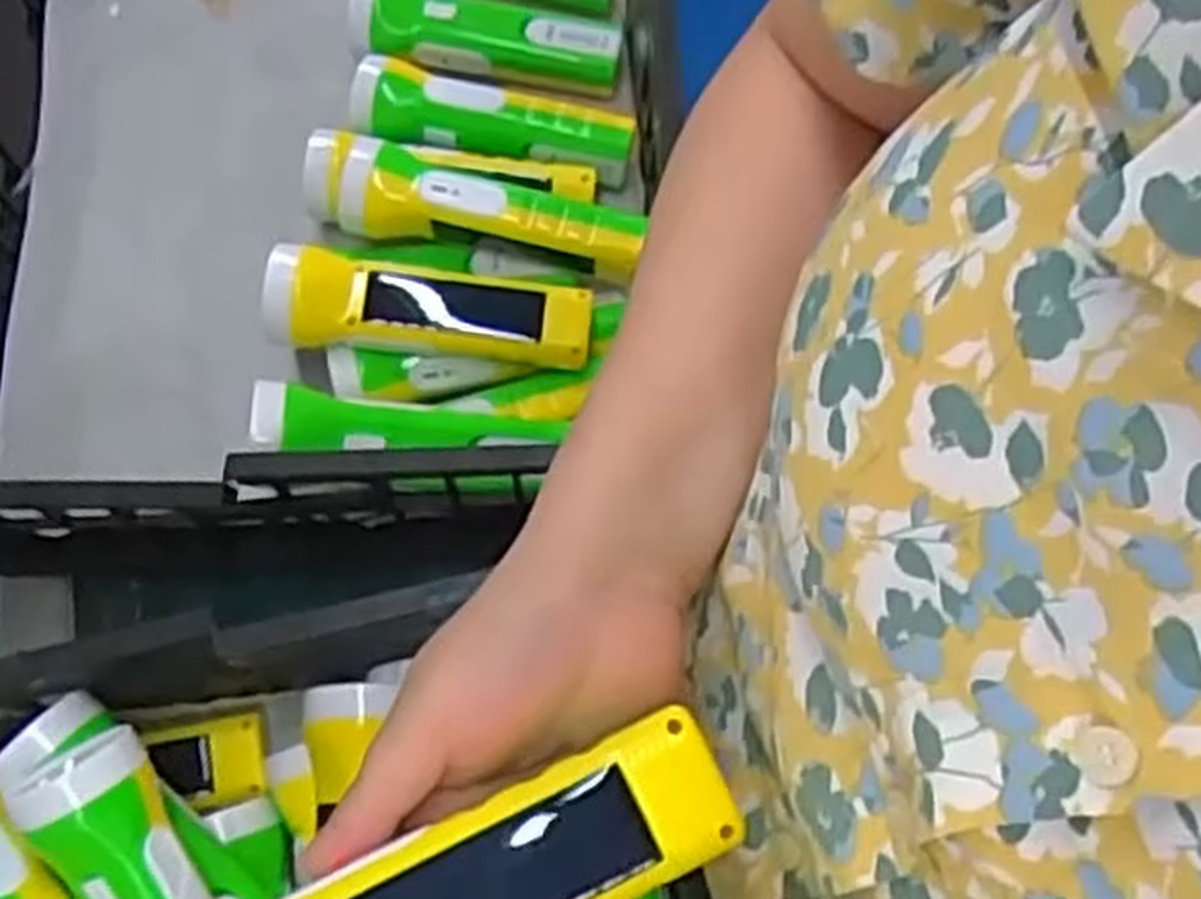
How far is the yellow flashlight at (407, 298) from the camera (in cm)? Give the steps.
Endpoints: (261, 290), (592, 323)
Actual size: about 18.1 cm
Apparent size = sqrt((592 - 261)^2 + (323 - 290)^2) = 333 px
Focal length: about 1170 px
Distance from the camera = focal length * actual size / apparent size = 1170 * 18.1 / 333 = 63.6 cm
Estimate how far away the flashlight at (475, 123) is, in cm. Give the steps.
Endpoints: (351, 90), (632, 154)
Actual size: about 18.1 cm
Apparent size = sqrt((632 - 351)^2 + (154 - 90)^2) = 288 px
Distance from the camera = focal length * actual size / apparent size = 1170 * 18.1 / 288 = 73.5 cm
